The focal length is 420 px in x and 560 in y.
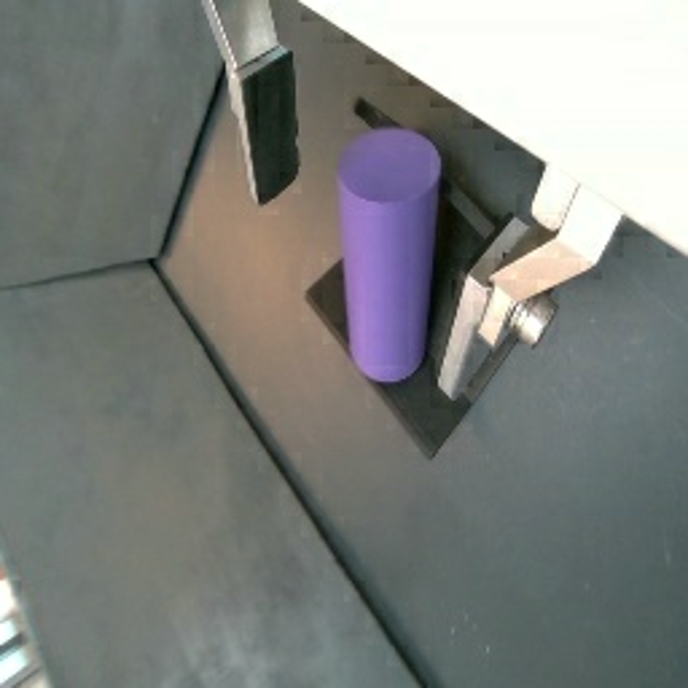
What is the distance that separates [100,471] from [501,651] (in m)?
0.334

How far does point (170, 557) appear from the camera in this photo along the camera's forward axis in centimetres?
33.7

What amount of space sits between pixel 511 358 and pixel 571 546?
0.305 feet

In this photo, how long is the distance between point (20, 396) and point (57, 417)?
0.142ft

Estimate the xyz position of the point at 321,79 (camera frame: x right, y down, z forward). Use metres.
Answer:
(-0.011, -0.149, 0.313)

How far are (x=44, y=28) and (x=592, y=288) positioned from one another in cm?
42.4

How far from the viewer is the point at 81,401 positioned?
15.05 inches

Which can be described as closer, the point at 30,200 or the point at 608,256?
the point at 608,256

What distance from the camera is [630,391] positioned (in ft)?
0.760

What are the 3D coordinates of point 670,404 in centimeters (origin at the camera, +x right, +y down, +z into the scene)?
(17.9, 2.4, 22.3)

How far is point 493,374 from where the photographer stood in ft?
0.867

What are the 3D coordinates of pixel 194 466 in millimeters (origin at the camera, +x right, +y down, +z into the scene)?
(-122, 79, 362)

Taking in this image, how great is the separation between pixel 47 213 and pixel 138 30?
0.163 meters

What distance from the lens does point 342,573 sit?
333mm

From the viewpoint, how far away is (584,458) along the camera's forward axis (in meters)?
0.246

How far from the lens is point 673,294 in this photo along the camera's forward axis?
21.8 cm

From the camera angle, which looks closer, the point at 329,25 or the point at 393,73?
the point at 393,73

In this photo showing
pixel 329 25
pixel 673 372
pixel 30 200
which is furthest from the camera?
pixel 30 200

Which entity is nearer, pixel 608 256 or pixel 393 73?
pixel 608 256

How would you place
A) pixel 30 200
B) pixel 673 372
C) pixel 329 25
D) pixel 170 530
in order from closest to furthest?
pixel 673 372 < pixel 329 25 < pixel 170 530 < pixel 30 200

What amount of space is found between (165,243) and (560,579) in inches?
15.75

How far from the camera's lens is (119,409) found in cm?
37.9

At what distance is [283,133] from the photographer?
0.506 feet
